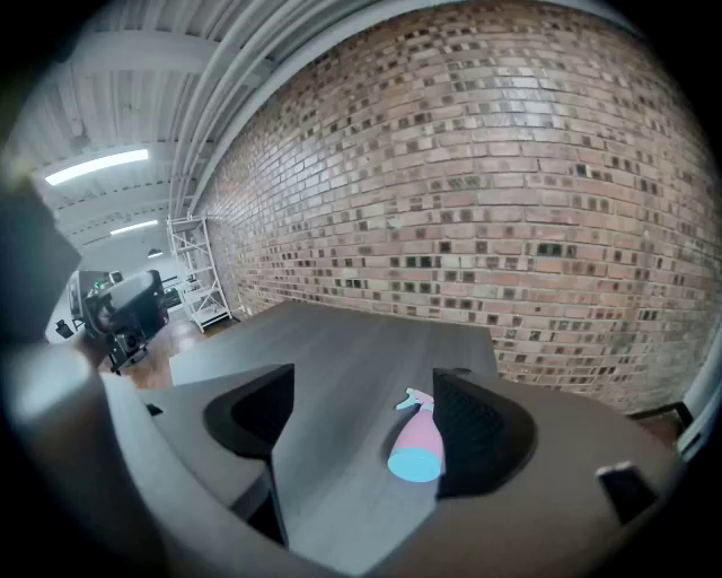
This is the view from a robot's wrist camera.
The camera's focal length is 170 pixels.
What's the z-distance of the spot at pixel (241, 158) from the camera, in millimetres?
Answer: 1188
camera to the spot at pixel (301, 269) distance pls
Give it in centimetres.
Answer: 115.5
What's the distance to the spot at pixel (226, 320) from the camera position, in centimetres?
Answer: 261.7
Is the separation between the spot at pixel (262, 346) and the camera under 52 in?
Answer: Yep.
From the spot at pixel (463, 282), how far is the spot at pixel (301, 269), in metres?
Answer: 0.993
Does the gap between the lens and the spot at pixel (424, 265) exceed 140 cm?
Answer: Nope.
